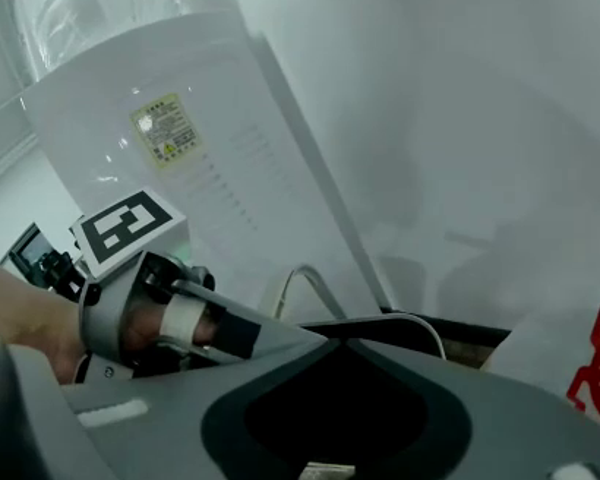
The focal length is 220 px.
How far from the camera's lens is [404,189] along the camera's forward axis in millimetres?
288

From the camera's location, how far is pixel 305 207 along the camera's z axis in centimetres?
33.7

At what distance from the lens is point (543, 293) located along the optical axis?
0.726ft

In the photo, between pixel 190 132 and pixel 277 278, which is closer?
pixel 190 132

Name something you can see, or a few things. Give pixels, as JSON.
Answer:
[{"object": "white cable", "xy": [321, 296]}]

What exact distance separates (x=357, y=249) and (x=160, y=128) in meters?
0.374

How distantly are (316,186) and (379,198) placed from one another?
102 mm

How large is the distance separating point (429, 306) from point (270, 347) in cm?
47.4

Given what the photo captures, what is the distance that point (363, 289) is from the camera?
45.8cm

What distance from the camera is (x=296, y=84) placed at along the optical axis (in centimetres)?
27.9

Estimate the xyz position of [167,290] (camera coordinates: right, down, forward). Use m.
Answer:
(-0.076, 0.028, 0.122)

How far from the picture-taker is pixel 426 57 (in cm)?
15.9

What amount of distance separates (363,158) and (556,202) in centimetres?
26.3

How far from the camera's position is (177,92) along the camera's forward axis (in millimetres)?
208

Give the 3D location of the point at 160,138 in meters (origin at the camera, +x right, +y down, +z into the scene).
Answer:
(-0.147, -0.101, 0.207)

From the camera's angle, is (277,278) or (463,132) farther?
(277,278)

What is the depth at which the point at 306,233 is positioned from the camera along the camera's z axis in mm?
345

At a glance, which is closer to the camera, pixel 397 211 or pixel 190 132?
pixel 190 132
